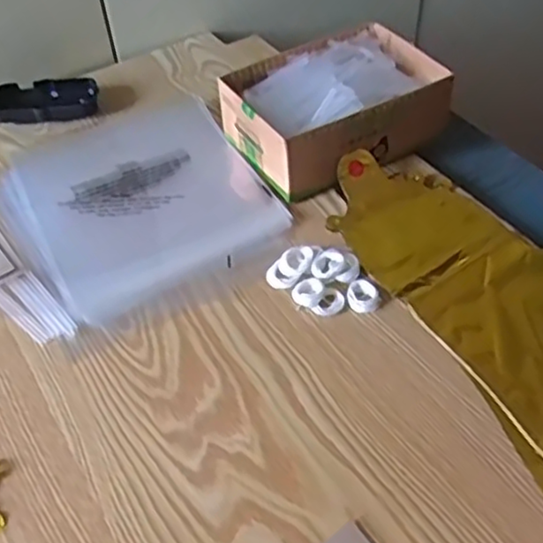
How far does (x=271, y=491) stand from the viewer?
1.430ft

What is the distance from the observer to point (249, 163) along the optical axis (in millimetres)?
649

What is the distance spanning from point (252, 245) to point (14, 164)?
266mm

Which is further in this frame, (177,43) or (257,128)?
(177,43)

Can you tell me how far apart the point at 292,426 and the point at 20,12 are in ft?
1.957

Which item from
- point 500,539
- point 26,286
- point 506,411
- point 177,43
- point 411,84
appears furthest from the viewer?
point 177,43

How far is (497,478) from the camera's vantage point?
1.428 ft

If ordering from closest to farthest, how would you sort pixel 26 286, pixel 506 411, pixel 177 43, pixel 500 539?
pixel 500 539
pixel 506 411
pixel 26 286
pixel 177 43

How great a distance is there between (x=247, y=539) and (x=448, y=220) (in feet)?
1.085

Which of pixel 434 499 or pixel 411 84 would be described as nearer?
pixel 434 499

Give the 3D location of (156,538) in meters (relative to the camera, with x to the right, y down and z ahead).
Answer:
(-0.071, 0.165, 0.417)

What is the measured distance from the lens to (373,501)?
42.8cm

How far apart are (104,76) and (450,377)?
53.8 centimetres

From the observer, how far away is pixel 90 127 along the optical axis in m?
0.720

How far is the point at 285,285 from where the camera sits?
54.6 centimetres

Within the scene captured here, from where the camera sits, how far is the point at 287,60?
2.187 ft

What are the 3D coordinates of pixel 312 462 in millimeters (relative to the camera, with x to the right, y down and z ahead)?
(27, 127, 449)

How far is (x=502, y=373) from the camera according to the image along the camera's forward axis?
0.488 meters

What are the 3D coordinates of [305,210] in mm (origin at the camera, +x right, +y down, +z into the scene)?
(30, -55, 614)

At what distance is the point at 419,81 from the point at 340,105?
0.099 m

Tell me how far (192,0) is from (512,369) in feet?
2.881

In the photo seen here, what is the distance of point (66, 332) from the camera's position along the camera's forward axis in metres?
0.530

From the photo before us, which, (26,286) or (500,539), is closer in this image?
(500,539)
